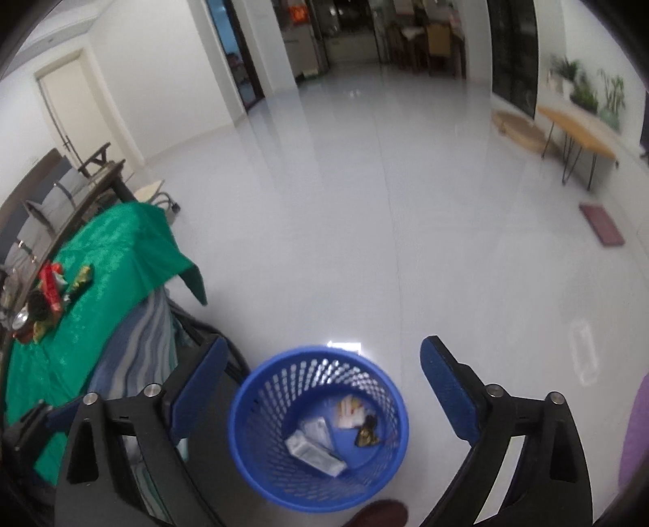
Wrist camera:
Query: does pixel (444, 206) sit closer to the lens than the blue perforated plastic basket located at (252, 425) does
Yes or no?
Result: No
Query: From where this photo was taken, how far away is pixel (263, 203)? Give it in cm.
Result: Pixel (263, 203) sits about 106.6 cm away.
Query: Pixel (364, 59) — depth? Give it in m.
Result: It's 3.590 m away.
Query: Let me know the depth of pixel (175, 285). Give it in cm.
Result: About 86.9 cm.
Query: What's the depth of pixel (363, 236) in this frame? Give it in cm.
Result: Roughly 82.3 cm.
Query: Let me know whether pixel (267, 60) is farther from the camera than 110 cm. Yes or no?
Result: Yes
